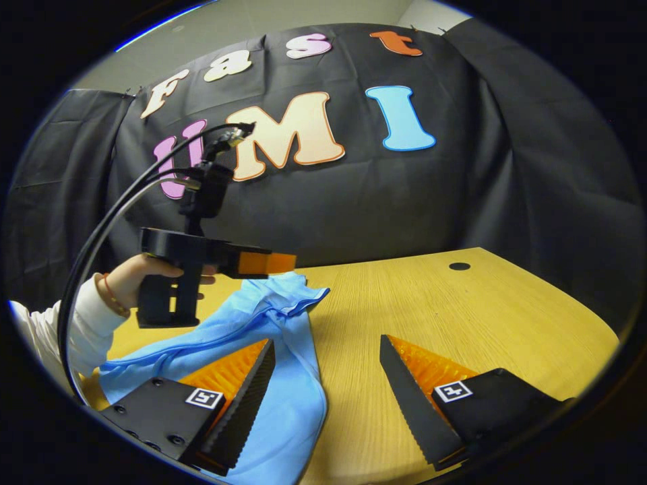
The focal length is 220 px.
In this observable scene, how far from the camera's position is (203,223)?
67.3 cm

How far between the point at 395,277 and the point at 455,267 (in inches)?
6.25

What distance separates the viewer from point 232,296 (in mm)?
419

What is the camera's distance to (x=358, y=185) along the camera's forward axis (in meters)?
0.595

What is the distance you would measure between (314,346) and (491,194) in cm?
71.9

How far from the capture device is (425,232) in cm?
60.3

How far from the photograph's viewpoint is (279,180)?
24.51 inches

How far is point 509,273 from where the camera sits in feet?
1.101

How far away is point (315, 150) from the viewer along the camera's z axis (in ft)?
1.942

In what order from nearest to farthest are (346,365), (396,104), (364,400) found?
(364,400) < (346,365) < (396,104)

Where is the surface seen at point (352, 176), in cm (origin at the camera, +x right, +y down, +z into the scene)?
(8.4, -21.6, 59.2)

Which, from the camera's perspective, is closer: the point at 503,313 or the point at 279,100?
the point at 503,313

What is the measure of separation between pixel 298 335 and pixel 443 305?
239 mm

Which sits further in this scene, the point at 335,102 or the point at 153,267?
the point at 335,102

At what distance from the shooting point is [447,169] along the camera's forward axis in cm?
54.0

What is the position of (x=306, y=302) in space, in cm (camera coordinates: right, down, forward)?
(-3.2, 12.7, 38.9)

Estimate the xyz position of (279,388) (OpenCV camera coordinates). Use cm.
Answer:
(-5.1, 18.7, 18.8)

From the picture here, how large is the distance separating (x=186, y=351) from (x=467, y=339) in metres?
0.418

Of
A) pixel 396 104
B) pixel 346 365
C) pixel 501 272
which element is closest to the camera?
pixel 346 365

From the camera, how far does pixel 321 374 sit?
0.675 ft

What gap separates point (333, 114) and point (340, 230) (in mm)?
424

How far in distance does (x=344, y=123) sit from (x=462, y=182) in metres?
0.418
